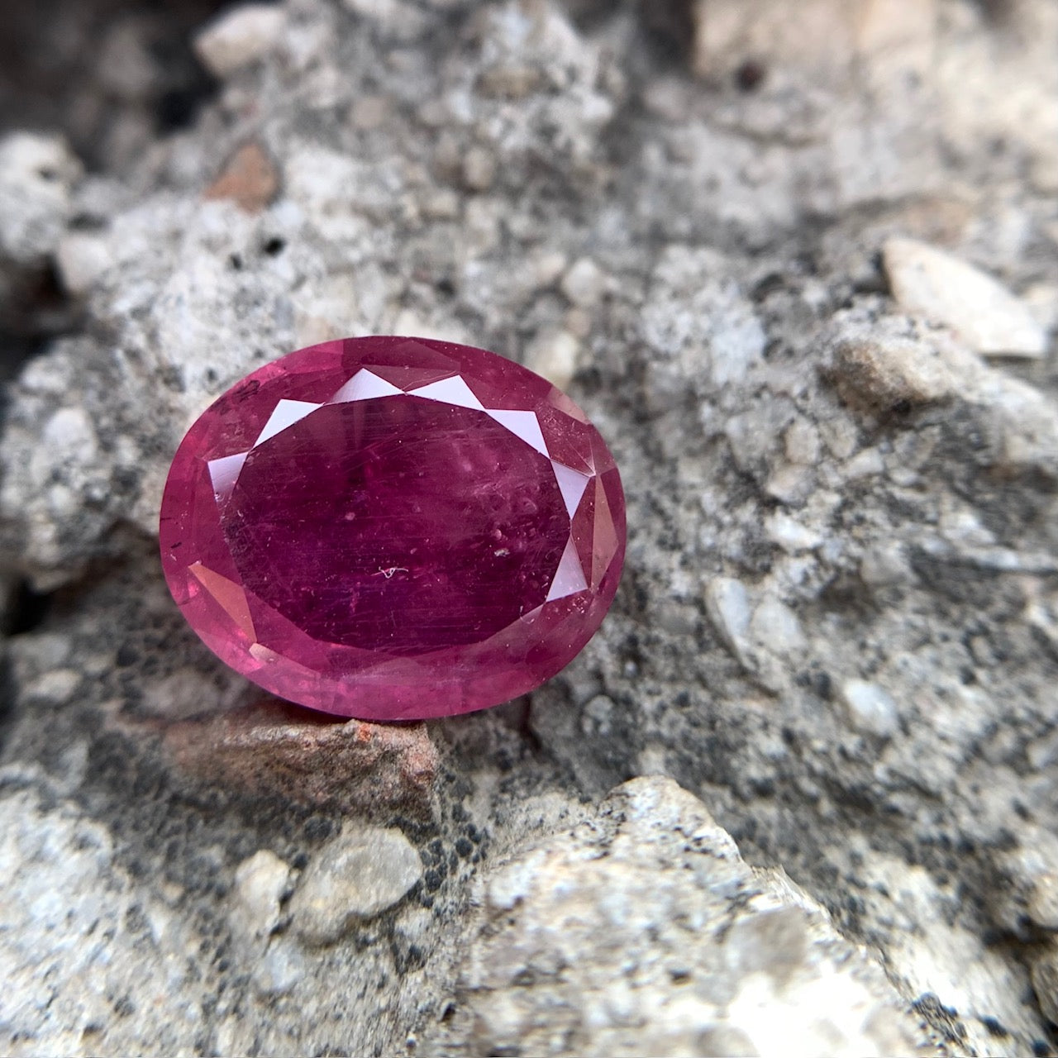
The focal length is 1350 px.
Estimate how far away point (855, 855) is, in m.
0.04
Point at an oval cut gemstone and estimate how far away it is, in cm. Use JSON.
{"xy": [393, 528], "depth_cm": 3.7}
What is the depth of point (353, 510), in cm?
3.7
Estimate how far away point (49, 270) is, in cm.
4.6
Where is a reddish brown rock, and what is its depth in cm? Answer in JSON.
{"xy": [309, 758], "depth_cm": 3.8}
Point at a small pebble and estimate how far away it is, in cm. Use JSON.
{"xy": [960, 299], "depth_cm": 4.1}
